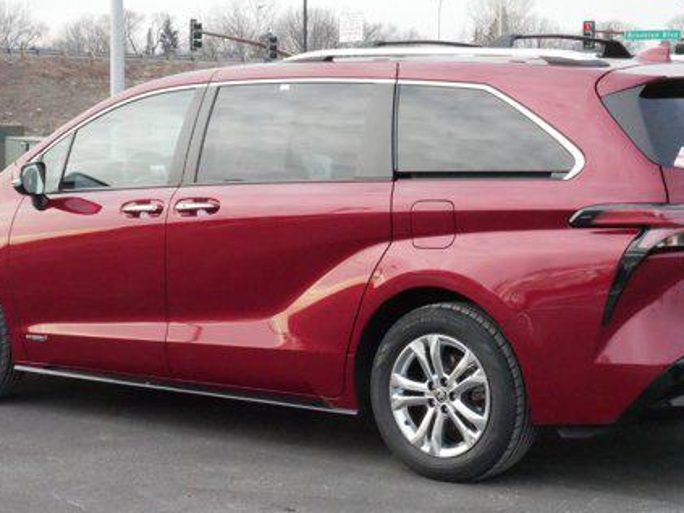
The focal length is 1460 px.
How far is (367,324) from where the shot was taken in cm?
605

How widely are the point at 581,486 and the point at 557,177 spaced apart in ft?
4.13

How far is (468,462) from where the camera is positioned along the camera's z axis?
5799 mm

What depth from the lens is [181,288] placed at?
6666 mm

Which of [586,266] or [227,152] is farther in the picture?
[227,152]

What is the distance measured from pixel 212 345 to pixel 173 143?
1.00 meters

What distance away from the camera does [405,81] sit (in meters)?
6.22

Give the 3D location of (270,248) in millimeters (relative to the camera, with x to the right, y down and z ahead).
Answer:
(-309, -35, 6341)

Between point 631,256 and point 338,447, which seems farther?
point 338,447

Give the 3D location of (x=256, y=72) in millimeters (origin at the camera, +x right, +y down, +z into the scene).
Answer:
(-396, -851, 6721)

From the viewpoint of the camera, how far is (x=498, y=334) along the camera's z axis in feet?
18.7

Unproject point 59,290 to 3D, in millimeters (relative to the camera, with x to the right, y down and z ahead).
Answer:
(-1385, 166, 7153)

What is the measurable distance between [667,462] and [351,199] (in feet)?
5.87

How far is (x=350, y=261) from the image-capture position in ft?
20.1

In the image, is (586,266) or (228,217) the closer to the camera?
(586,266)

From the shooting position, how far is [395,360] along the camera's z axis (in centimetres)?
599

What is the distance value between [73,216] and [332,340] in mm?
1676

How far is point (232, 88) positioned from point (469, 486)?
7.13 feet

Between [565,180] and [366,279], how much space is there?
943 mm

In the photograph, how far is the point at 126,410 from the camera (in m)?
7.51

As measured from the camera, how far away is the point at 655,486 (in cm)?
588
